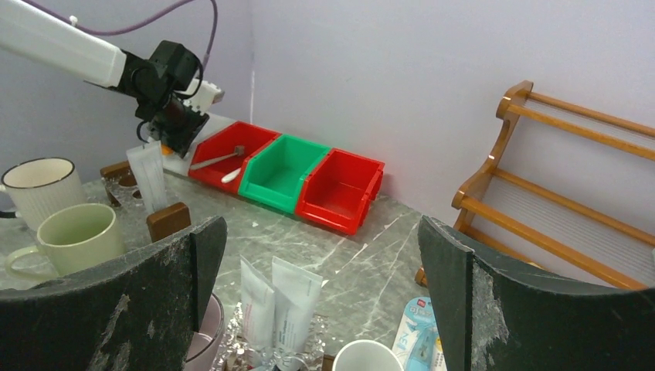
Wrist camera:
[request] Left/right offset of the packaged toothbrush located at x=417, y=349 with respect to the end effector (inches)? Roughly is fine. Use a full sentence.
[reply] The horizontal offset in the image from the tool tip to the packaged toothbrush located at x=417, y=349 is 5 inches right.
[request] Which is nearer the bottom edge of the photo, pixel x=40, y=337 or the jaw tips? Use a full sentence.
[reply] Pixel x=40, y=337 is closer to the bottom edge than the jaw tips.
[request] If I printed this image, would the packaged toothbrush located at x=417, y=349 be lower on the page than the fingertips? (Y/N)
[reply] Y.
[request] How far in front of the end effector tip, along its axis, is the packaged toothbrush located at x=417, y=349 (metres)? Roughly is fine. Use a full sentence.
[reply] The axial distance from the jaws to the packaged toothbrush located at x=417, y=349 is 0.04 metres.
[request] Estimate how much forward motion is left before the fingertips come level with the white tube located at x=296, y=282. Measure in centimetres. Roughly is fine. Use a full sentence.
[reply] Counting only the direction the gripper points, the white tube located at x=296, y=282 is ahead of the jaw tips by 4 centimetres.
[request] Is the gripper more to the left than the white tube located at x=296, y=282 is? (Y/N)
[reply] N
